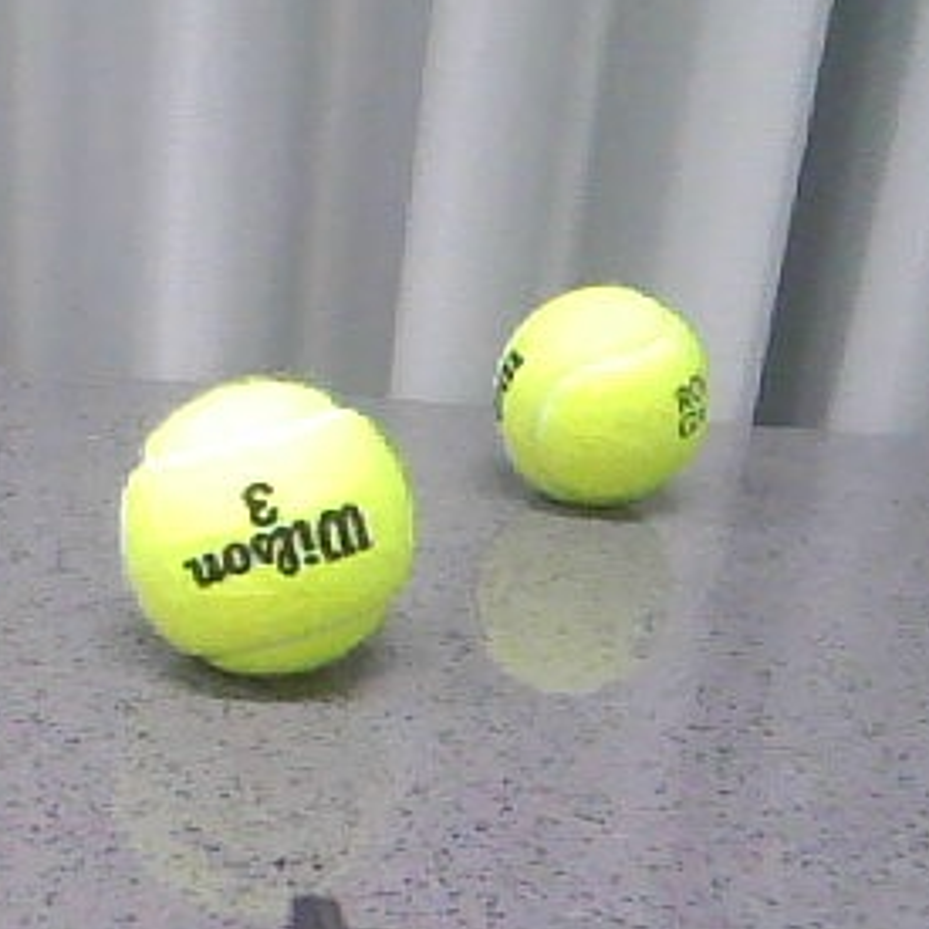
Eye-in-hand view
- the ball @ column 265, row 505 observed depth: 362 mm
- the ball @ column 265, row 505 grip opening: 66 mm
